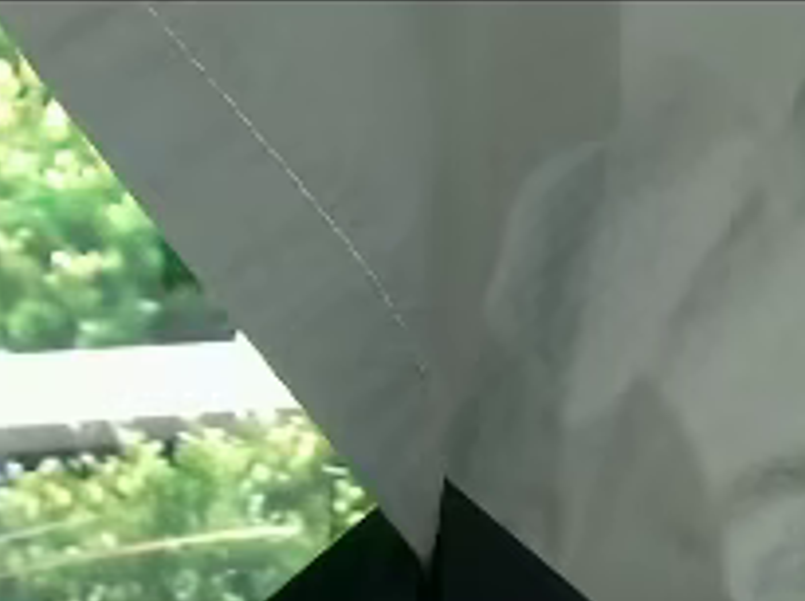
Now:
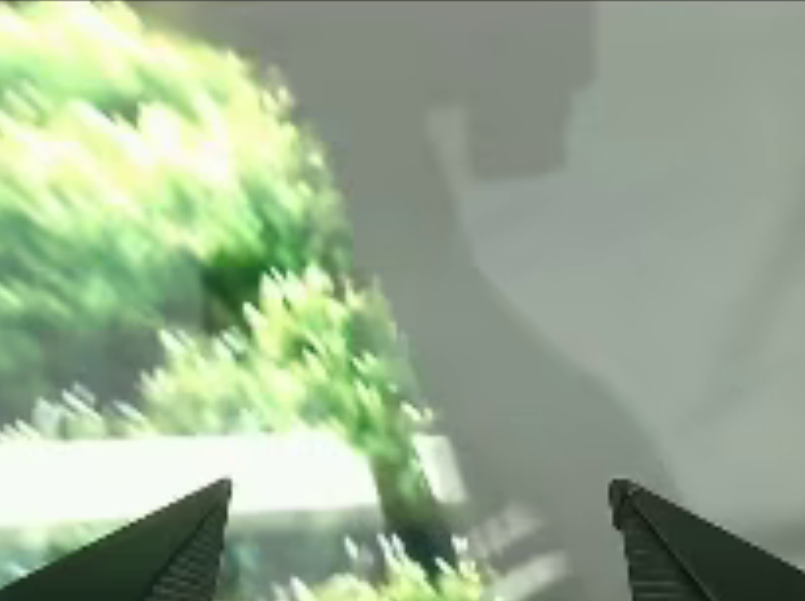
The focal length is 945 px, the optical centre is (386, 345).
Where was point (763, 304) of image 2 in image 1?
[766, 173]
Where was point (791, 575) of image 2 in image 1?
on the gripper
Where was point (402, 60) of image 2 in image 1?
out of view
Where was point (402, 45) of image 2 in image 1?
out of view
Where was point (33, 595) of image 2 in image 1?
on the gripper
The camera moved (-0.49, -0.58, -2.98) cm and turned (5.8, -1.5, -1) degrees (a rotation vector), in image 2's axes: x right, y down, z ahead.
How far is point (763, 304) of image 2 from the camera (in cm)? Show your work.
Match in image 1: (766, 173)
Lens distortion: small
Without the rotation = (766, 173) rotated by (-5.8, 1.5, 1) degrees = (792, 276)
Parallax in x = 792 − 763 = 29 px
Pixels from centre = 792 − 386 = 406 px
Depth = (focal length × move right − pixels from centre × move ahead) ÷ parallax = (945 × (-0.49) − 406 × (-2.98)) ÷ 29 = (-463.05 − (-1209.88)) ÷ 29 = 746.83 ÷ 29 = 25.8 cm
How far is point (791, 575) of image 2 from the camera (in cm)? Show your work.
Match in image 1: it moves with the camera, so can't triangulate
Estimated depth ≈ 8.6 cm
